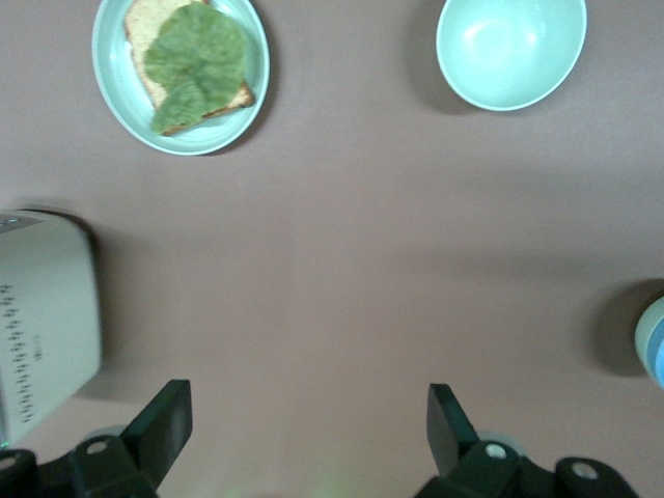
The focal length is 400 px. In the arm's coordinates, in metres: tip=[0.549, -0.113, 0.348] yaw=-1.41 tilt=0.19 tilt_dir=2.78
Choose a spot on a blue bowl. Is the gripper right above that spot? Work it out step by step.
Blue bowl: pixel (505, 52)
Going straight down, the gripper lands at: (353, 232)
Offset right in the picture ≈ 0.162 m
Offset up in the picture ≈ 0.197 m
Picture right, in the arm's axes = (cos(yaw), sin(yaw)) = (cos(-1.41), sin(-1.41)) = (0.160, -0.987)
Picture up, in the arm's axes = (-sin(yaw), cos(yaw)) = (0.987, 0.160)
Move = offset right * picture right + offset up * picture up = 0.162 * (0.160, -0.987) + 0.197 * (0.987, 0.160) = (0.220, -0.128) m
Goal = tip + move = (0.549, -0.113) + (0.220, -0.128) = (0.769, -0.241) m
Distance to move = sqrt(0.220^2 + (-0.128)^2) = 0.255 m
Lined up (within 0.02 m)? 0.255 >= 0.02, so no
